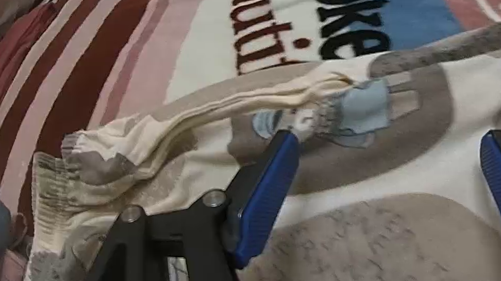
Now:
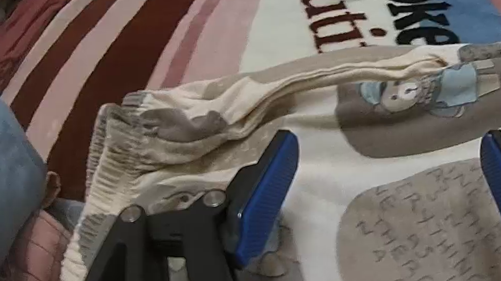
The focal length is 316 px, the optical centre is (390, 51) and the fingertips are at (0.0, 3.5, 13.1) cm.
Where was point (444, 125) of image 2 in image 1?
[349, 157]
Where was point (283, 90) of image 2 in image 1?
[178, 127]
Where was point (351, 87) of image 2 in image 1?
[244, 119]
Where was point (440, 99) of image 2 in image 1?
[344, 126]
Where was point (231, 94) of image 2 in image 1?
[135, 134]
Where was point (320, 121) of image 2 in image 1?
[218, 158]
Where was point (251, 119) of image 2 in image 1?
[155, 158]
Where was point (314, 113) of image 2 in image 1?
[210, 149]
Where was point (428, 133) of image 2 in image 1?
[329, 167]
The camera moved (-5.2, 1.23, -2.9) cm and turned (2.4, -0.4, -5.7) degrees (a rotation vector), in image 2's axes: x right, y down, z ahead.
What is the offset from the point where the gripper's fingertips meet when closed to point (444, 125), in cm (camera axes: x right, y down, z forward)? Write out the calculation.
In image 1: (349, 157)
Lens distortion: small
With the camera's turn undone = (349, 157) rotated by (-2.4, 0.4, 5.7) degrees = (340, 167)
Disparity in x = 340 - 444 = -104 px
Pixels from centre = 340 - 390 = -50 px
Depth = (focal length * move right - pixels from centre * move ahead) / disparity = (316 * (-5.2) - (-50) * (-2.9)) / (-104) = (-1643.2 - 145) / (-104) = -1788.2 / (-104) = 17.2 cm
Right of the camera = (x - centre x) * depth / focal length = (444 - 390) * 17.2 / 316 = 2.9 cm
Down from the camera = (y - centre y) * depth / focal length = (125 - 51) * 17.2 / 316 = 4.0 cm
Offset = (right, down, depth) - fingertips = (2.9, 4.0, 17.2) - (0.0, 3.5, 13.1) = (2.9, 0.5, 4.1) cm
Would the fingertips close on that exact spot? no
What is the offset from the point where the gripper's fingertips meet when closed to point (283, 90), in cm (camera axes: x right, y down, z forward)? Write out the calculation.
In image 1: (178, 127)
Lens distortion: too large to triangulate
Depth by eye ~ 15.8 cm
Right of the camera ~ -5.6 cm
Down from the camera ~ 2.0 cm
Offset = (right, down, depth) - fingertips = (-5.6, 2.0, 15.8) - (0.0, 3.5, 13.1) = (-5.6, -1.5, 2.7) cm
Would the fingertips close on that exact spot? no
